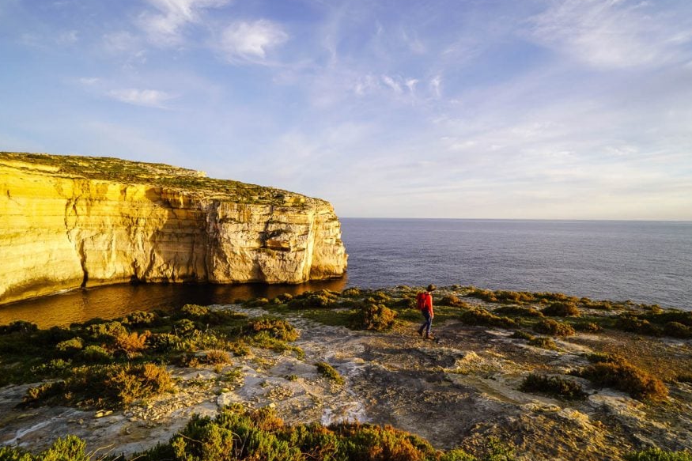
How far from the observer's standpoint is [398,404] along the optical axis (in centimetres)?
821

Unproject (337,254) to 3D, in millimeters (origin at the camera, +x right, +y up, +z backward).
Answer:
(-1129, -3633, -44816)

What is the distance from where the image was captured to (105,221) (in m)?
35.9

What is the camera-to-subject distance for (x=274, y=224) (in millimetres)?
38775

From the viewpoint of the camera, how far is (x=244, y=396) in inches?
318

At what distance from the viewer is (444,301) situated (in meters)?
23.2

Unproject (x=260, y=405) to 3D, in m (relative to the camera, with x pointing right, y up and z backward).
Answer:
(-2.13, -4.44, -7.71)

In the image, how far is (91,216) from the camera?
1377 inches

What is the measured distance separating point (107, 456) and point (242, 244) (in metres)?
34.0

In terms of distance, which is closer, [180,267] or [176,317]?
[176,317]

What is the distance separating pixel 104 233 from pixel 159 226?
5267mm

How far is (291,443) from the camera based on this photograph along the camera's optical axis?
18.0 feet

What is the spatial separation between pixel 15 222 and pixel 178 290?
48.3 ft

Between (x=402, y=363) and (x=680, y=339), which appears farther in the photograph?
(x=680, y=339)

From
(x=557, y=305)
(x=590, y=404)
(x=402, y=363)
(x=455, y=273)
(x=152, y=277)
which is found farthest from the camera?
(x=455, y=273)

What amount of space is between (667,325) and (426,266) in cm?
3602

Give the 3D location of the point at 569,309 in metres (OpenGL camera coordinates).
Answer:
(15.43, -5.50, -19.93)

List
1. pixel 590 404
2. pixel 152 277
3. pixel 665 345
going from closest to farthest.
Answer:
pixel 590 404 → pixel 665 345 → pixel 152 277

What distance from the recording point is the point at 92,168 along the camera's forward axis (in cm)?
4056

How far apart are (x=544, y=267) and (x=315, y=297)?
44.9m

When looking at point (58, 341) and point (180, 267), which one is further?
point (180, 267)

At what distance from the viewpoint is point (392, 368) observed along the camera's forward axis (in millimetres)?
10721

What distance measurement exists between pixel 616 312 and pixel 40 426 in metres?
30.3
